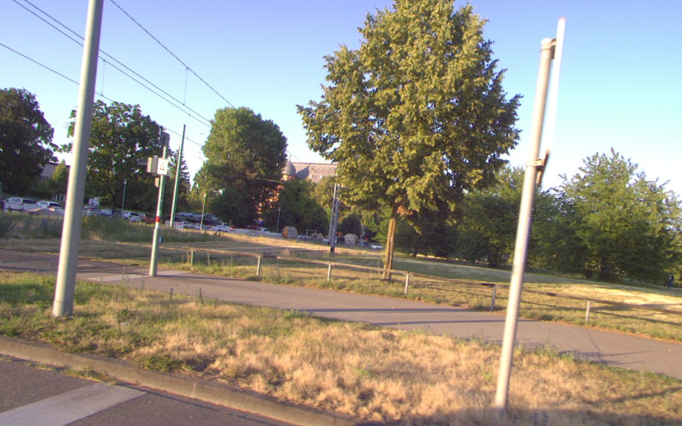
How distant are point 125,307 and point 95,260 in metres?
9.21

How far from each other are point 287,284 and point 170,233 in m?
22.0

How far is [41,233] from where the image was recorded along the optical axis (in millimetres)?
20696

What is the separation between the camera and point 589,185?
118 feet

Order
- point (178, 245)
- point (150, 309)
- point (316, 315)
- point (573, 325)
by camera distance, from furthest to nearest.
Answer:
1. point (178, 245)
2. point (573, 325)
3. point (316, 315)
4. point (150, 309)

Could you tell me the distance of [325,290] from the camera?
1298 centimetres

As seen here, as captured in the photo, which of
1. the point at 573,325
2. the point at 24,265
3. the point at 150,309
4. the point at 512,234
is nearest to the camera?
the point at 150,309

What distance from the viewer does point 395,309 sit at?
1049cm

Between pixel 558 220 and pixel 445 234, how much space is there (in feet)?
49.4

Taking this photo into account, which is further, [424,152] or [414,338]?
[424,152]

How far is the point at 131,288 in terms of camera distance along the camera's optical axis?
10.2 metres

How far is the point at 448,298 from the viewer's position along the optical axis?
510 inches

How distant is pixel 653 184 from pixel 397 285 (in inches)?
1191

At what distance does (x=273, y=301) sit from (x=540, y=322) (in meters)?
6.13

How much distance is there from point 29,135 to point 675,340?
84.8 metres

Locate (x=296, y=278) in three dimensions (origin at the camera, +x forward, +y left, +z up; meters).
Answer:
(14.33, 1.28, -1.90)

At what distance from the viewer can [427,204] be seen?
48.4 feet

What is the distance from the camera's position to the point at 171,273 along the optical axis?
1394 cm

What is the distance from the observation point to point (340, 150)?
52.9 feet

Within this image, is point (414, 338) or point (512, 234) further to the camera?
point (512, 234)

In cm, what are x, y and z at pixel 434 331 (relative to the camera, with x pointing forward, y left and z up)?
(846, -173, -209)

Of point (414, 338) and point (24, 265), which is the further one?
point (24, 265)

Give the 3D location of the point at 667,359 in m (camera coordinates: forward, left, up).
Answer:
(7.84, -5.88, -2.52)
